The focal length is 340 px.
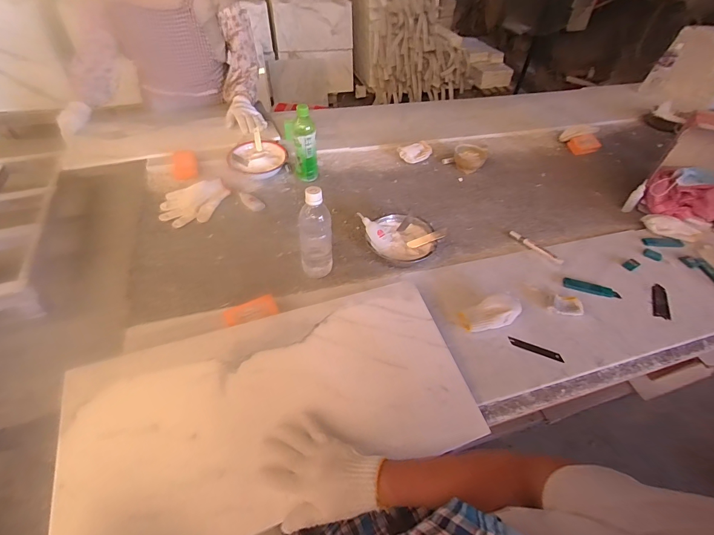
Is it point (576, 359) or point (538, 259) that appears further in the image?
point (538, 259)

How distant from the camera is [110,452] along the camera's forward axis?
49.1cm

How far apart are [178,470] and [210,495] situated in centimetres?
6.1

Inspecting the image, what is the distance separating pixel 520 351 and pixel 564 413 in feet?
2.710

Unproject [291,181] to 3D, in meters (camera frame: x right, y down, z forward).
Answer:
(-0.186, -0.243, 0.970)

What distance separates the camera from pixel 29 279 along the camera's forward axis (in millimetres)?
1560

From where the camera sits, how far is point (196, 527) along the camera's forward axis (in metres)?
0.448

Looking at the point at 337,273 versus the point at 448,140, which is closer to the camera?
the point at 337,273

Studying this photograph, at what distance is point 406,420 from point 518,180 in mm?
848

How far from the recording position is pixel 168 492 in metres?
0.471

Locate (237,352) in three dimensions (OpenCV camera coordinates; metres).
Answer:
(-0.203, 0.144, 0.580)

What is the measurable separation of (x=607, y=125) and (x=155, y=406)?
168.3 cm

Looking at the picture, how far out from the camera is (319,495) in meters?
0.449

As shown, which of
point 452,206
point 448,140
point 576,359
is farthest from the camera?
point 448,140

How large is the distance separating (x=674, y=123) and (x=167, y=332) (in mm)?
1854

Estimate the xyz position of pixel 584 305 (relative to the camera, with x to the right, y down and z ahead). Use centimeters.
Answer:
(48.3, 8.0, 72.5)

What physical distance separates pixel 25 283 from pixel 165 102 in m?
1.171

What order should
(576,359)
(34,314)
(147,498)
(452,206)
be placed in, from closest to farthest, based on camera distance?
1. (147,498)
2. (576,359)
3. (452,206)
4. (34,314)

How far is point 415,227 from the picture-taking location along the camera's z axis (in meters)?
0.827

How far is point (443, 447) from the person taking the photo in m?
0.524

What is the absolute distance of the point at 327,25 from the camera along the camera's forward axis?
2386 millimetres

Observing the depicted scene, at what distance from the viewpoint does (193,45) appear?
1041 millimetres

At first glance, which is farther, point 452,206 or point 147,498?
point 452,206
